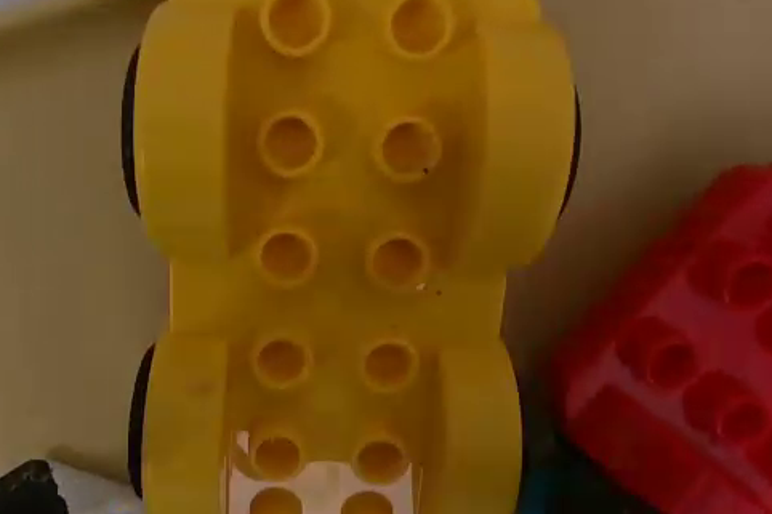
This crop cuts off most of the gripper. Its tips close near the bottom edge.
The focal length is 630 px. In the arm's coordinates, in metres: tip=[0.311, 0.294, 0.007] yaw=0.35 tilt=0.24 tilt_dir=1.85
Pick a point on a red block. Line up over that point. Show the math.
Red block: at (721, 361)
Where the gripper would land: (304, 474)
Offset right in the image ~ 0.066 m
Offset up in the image ~ 0.018 m
Image right, in the arm's axes = (cos(yaw), sin(yaw)) = (cos(0.35), sin(0.35)) = (0.939, 0.343)
Image up, in the arm's axes = (-sin(yaw), cos(yaw)) = (-0.343, 0.939)
Move = offset right * image right + offset up * image up = 0.066 * (0.939, 0.343) + 0.018 * (-0.343, 0.939) = (0.056, 0.040) m
New position = tip + move = (0.311, 0.294) + (0.056, 0.040) = (0.367, 0.334) m
Distance to move = sqrt(0.056**2 + 0.040**2) = 0.069 m
Lined up already (within 0.02 m)? 0.069 >= 0.02, so no
